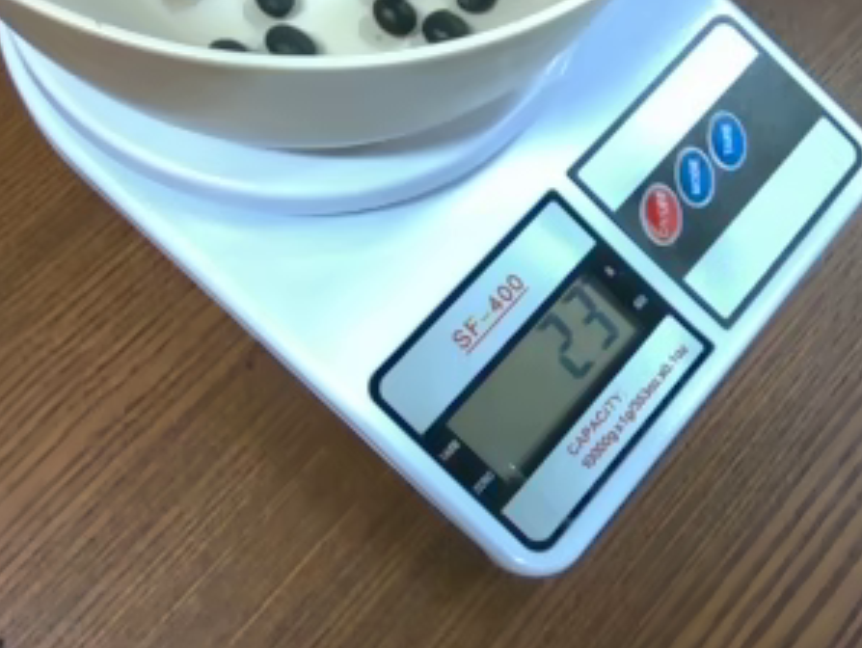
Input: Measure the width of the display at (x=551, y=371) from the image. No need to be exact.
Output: Maybe 2 cm.
